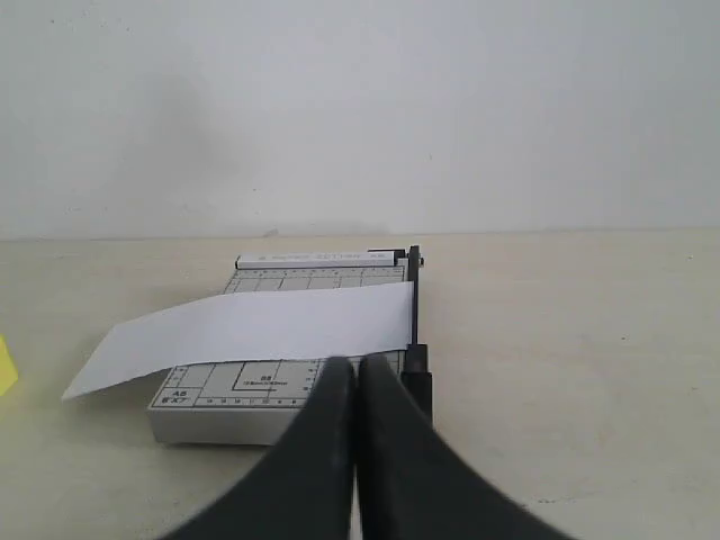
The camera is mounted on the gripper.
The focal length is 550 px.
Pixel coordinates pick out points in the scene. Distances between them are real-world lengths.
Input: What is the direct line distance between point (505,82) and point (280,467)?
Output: 59.5 centimeters.
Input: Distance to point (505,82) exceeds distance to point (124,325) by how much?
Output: 11.3 centimeters.
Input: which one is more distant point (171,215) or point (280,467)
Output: Point (171,215).
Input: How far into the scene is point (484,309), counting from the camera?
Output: 53.3 centimeters.
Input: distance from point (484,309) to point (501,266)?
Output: 9.2 centimeters.
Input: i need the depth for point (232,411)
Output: 38.0 centimeters.
